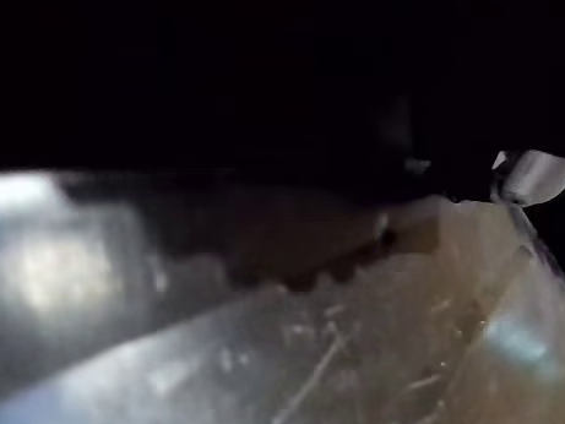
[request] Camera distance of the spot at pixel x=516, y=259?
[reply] around 0.114 m
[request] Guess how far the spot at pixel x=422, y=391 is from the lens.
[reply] around 0.068 m
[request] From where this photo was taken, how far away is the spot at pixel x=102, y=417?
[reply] around 0.038 m
